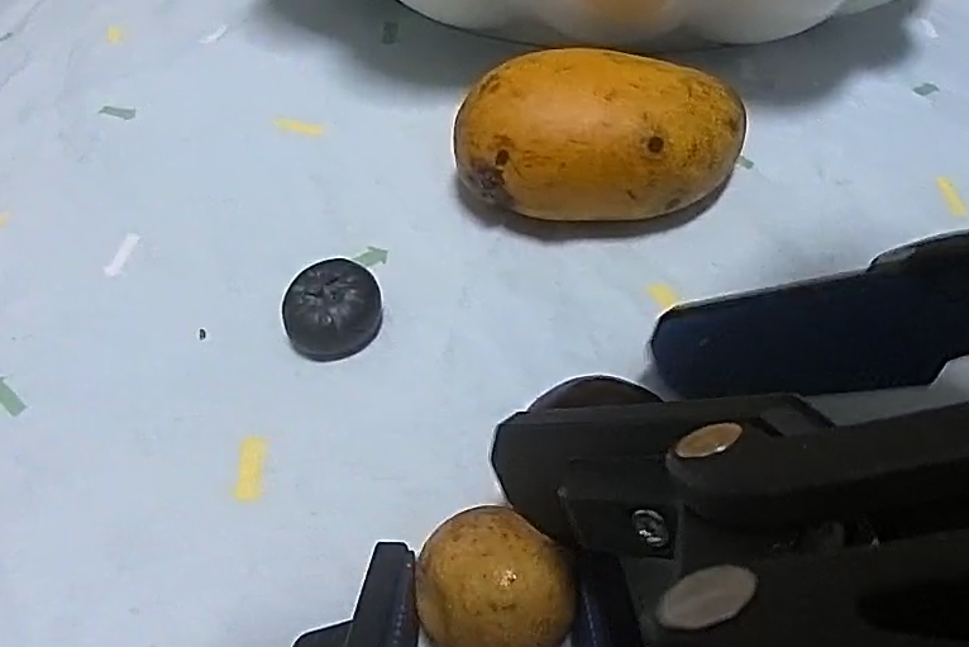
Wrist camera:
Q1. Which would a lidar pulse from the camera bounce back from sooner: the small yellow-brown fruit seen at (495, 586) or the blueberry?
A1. the small yellow-brown fruit

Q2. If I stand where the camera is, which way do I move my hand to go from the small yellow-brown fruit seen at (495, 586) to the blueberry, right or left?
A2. left

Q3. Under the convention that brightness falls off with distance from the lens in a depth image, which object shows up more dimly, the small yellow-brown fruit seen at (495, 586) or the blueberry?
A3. the blueberry

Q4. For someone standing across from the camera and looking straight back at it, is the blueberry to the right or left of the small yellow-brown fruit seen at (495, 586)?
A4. right

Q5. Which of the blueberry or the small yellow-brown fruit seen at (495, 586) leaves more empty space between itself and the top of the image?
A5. the small yellow-brown fruit

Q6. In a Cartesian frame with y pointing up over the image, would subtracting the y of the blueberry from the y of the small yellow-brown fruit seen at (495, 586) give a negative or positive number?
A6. negative

